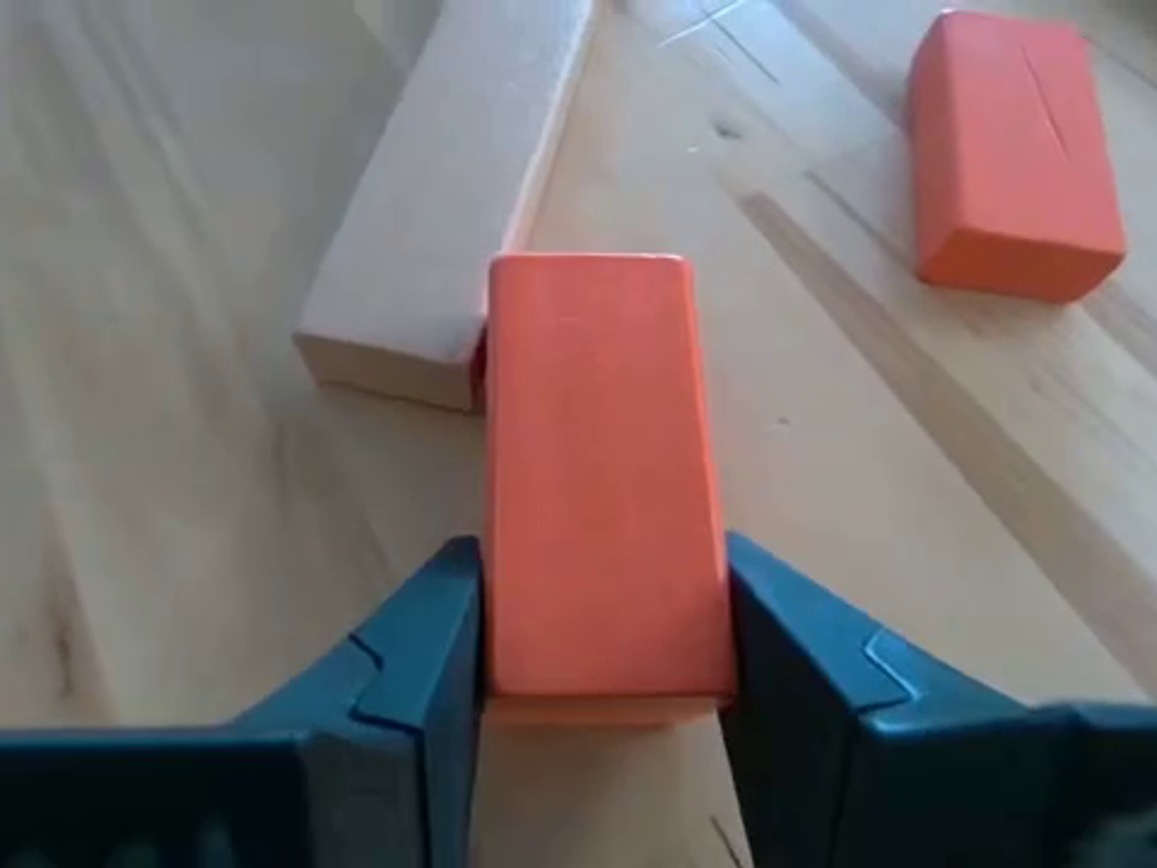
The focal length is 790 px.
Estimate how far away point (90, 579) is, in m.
0.12
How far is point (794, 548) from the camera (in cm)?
12.7
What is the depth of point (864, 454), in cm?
13.5
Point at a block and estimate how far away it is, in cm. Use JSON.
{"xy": [1018, 220], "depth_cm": 13.8}
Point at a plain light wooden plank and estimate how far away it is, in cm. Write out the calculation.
Location: (439, 208)
Edges: (370, 163), (528, 213)
Apparent size = √((528 − 370)² + (213 − 163)²) = 166 px
Actual size ≈ 3.1 cm
Distance = focal length × actual size ÷ apparent size = 790 × 3.1 ÷ 166 = 14.8 cm
